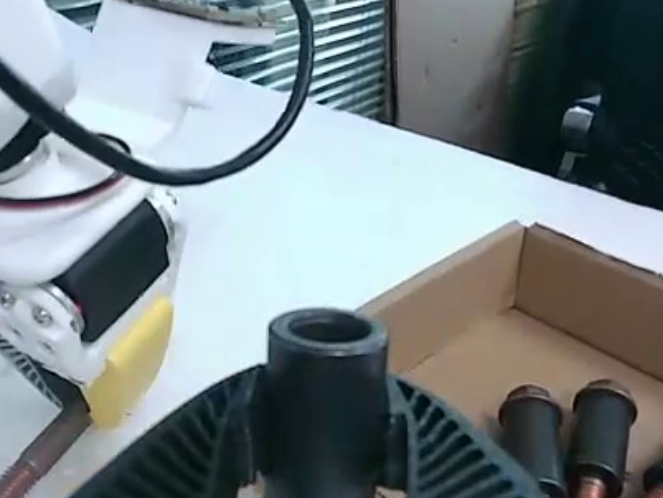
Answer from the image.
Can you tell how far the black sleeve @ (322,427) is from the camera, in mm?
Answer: 117 mm
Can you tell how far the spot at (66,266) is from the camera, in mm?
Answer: 185 mm
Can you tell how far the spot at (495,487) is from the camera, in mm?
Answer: 97 mm
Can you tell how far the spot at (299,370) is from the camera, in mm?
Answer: 115 mm
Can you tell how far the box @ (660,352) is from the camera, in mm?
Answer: 278 mm
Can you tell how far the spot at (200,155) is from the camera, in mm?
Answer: 416 mm
